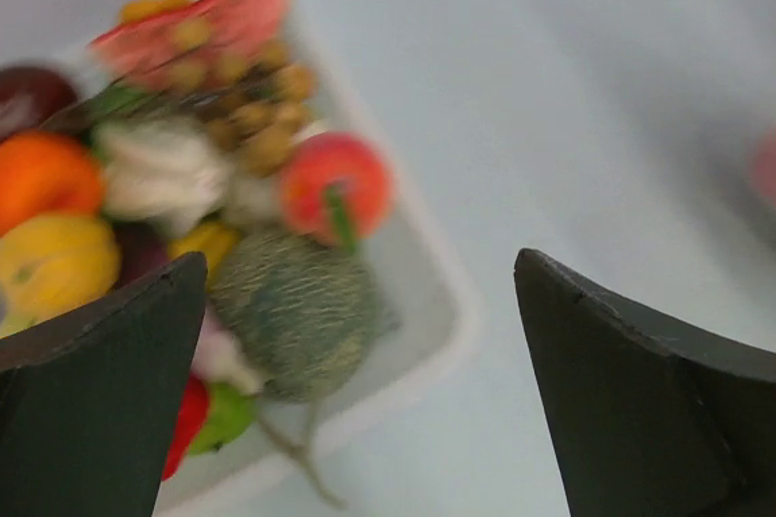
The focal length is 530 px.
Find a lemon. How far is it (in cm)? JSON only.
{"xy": [51, 263], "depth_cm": 27.8}
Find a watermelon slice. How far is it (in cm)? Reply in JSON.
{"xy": [200, 14], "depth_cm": 34.0}
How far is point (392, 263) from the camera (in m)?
0.391
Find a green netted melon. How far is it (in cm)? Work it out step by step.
Location: (297, 311)
Edges: (254, 231), (348, 378)
Apparent size = sqrt((348 - 254)**2 + (378 - 231)**2) = 174 px
Actual size ~ 10.9 cm
Depth = focal length * actual size / apparent size = 530 * 10.9 / 174 = 33.2 cm
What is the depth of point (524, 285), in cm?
14.2
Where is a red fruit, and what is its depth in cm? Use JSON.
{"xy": [335, 180], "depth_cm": 30.4}
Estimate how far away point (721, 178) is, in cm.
44.3
